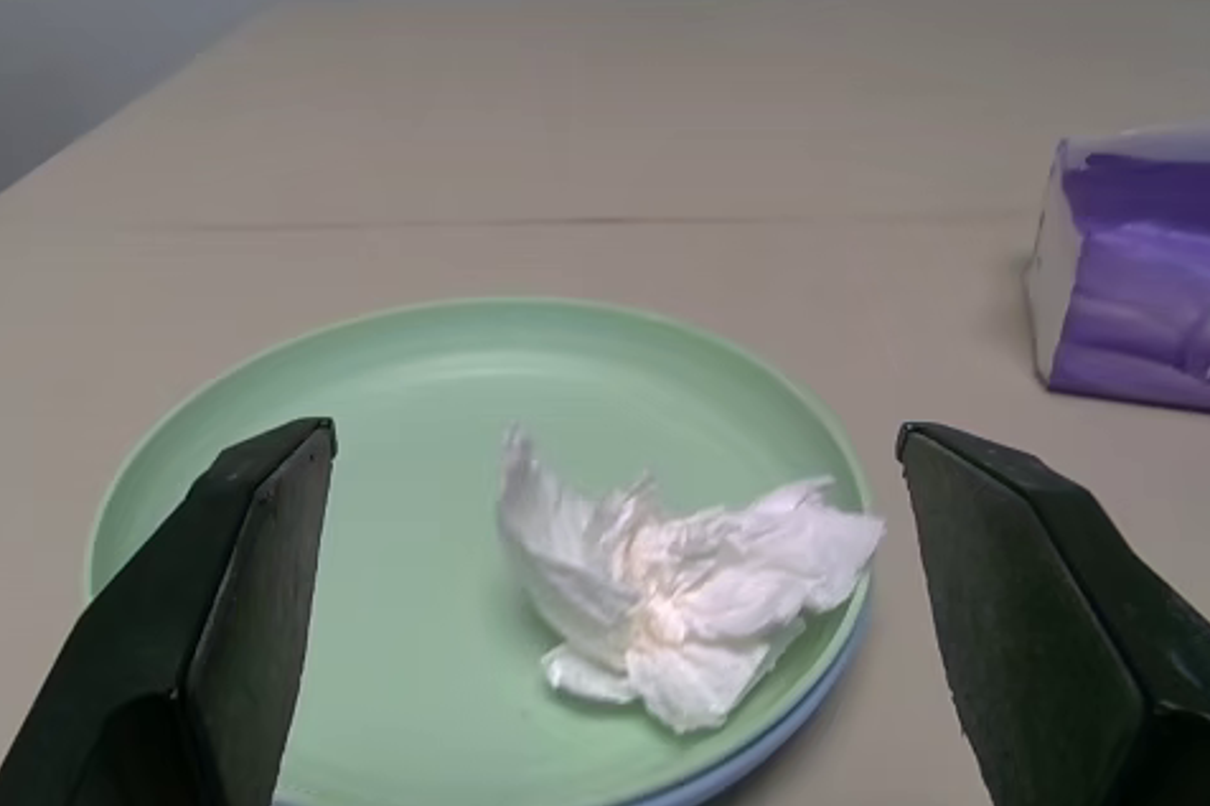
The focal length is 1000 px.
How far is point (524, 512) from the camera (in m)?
0.207
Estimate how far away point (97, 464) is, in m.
0.318
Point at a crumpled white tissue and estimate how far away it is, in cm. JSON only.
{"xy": [685, 578], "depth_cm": 20.7}
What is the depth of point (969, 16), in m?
0.804
